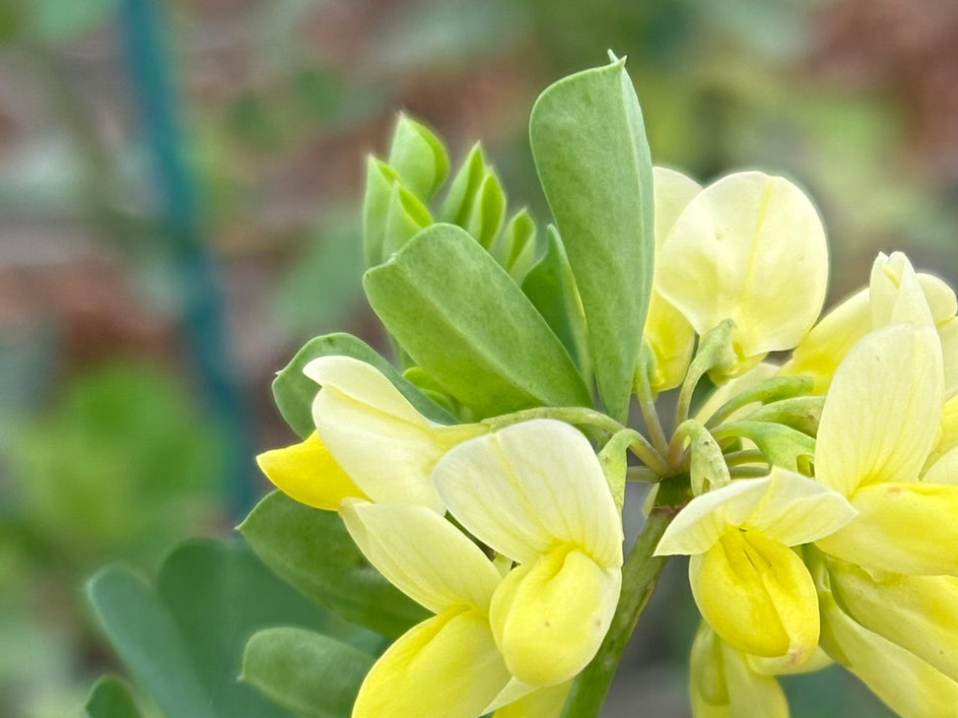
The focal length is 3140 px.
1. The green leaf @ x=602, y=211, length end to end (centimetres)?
I'd say 2.0 cm.
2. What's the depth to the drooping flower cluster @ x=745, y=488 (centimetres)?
Approximately 17.6 cm.
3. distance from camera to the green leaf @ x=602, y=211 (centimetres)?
Around 18.0 cm.
